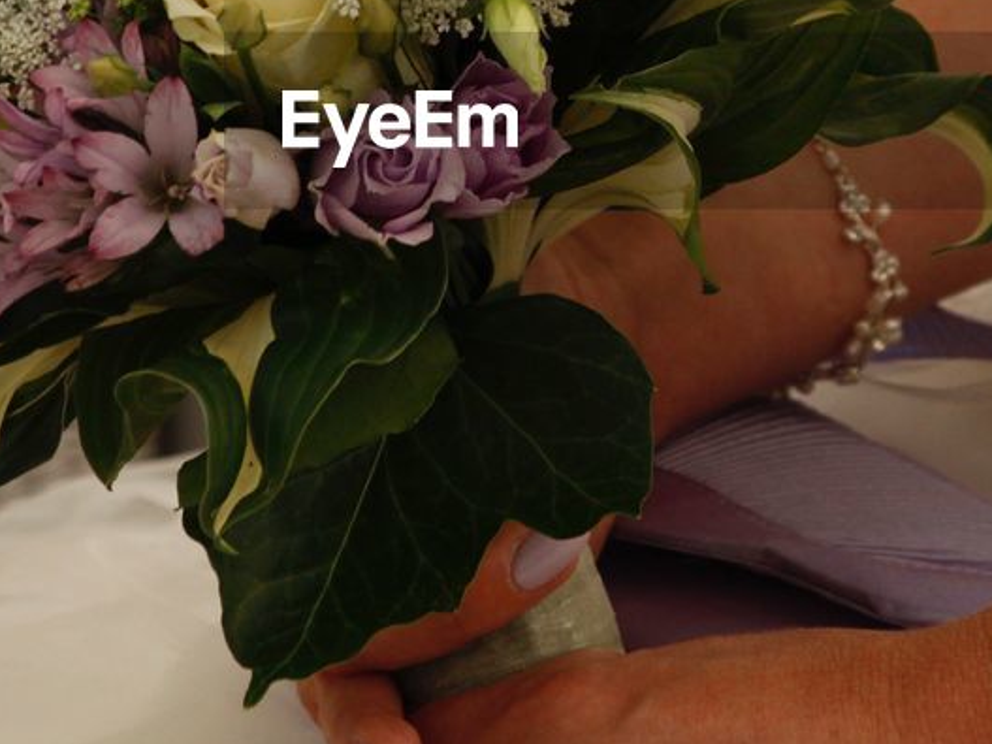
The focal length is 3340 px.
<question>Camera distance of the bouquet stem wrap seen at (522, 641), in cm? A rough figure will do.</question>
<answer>It's roughly 63 cm from the lens.</answer>
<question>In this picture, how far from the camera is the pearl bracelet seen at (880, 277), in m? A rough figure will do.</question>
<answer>I'd estimate 0.73 m.</answer>
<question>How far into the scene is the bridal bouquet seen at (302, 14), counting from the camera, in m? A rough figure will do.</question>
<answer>The camera is 0.52 m from the bridal bouquet seen at (302, 14).</answer>
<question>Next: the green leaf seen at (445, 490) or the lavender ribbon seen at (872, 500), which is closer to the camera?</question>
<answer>The green leaf is in front.</answer>
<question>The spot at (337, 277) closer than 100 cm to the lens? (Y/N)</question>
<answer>Y</answer>
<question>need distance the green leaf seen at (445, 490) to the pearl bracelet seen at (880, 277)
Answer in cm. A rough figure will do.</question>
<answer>I'd say 20 cm.</answer>
